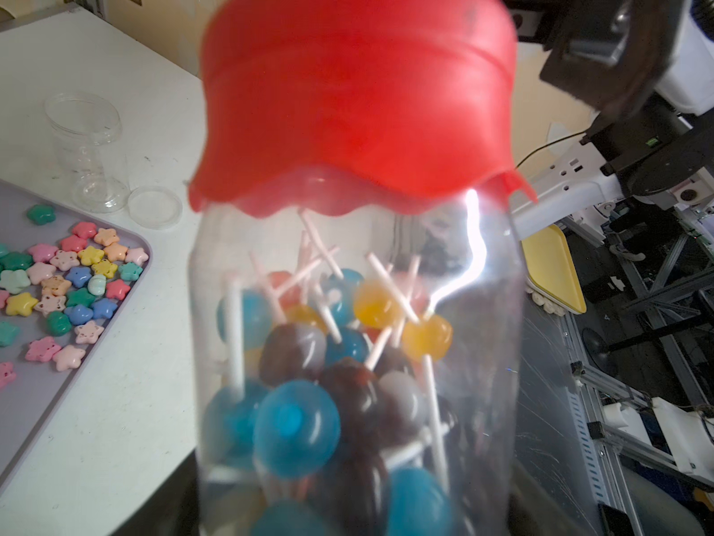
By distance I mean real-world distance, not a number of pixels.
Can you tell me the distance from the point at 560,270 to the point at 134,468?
969 mm

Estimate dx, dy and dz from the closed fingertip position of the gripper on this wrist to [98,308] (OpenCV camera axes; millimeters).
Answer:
(-279, -9, 223)

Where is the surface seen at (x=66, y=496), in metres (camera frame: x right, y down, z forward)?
(-0.252, 0.186, 0.253)

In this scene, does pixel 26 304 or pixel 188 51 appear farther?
pixel 188 51

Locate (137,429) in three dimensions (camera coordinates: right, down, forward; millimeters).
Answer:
(-222, 153, 296)

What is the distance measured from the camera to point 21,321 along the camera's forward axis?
0.954 ft

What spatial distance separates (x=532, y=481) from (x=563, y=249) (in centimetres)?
104.2

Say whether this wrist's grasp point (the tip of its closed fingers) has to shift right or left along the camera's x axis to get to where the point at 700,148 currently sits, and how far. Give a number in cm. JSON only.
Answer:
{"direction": "right", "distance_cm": 34.4}

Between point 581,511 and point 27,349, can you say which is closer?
point 27,349

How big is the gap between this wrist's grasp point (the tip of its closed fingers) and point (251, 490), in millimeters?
51

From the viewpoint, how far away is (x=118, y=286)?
33.7 centimetres

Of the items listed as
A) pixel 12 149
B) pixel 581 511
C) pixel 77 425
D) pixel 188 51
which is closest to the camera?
pixel 77 425

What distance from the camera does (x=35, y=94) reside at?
417mm

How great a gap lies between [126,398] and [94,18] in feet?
2.136

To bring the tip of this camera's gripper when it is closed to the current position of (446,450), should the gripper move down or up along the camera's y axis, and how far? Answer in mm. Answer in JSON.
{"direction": "up", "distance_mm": 22}

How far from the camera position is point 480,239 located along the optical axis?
0.256ft

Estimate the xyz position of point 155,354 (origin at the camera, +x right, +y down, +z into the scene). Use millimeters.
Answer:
(-229, 92, 334)

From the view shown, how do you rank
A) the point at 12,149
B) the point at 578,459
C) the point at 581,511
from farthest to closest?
1. the point at 578,459
2. the point at 581,511
3. the point at 12,149

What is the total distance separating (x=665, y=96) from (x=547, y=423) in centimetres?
52.2

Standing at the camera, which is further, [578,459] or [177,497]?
[578,459]

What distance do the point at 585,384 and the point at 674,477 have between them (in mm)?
319

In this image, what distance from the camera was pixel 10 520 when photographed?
0.233 meters

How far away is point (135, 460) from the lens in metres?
0.285

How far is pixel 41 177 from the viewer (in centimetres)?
36.7

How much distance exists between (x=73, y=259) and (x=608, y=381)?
1017 mm

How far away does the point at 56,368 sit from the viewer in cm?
28.8

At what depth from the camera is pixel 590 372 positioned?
69.7 centimetres
